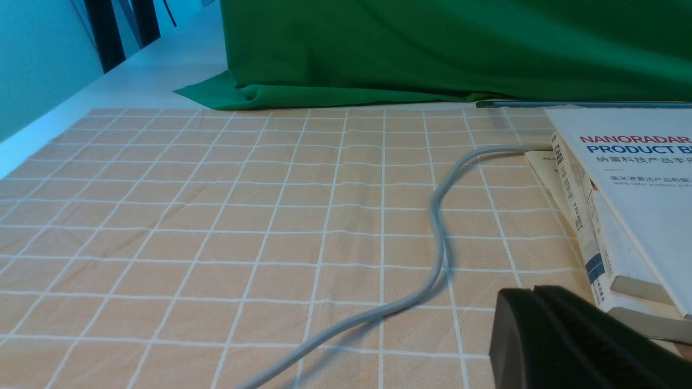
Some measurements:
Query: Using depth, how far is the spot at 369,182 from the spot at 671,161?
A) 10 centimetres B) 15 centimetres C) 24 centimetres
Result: C
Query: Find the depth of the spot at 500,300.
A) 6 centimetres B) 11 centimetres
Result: B
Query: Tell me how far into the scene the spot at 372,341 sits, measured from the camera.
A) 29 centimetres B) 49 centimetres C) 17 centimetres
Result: A
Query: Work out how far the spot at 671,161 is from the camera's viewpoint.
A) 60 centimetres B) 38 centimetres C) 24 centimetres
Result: B
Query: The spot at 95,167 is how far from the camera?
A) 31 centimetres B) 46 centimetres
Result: B
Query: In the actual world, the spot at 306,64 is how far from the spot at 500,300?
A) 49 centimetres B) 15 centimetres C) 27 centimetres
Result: A
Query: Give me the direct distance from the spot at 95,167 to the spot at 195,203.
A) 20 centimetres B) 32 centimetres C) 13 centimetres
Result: C
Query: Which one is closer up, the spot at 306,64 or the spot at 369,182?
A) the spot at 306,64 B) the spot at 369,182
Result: B
